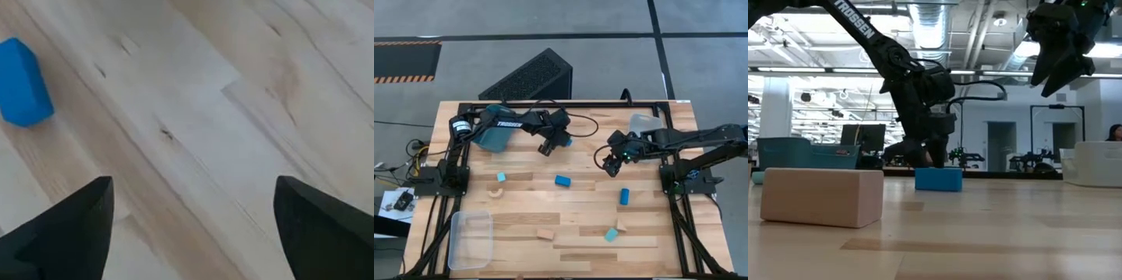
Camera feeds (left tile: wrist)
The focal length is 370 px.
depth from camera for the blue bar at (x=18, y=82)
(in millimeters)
264

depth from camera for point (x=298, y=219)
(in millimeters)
92

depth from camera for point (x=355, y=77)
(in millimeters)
279

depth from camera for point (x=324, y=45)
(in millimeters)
286

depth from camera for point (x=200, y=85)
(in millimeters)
286

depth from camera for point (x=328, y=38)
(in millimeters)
286

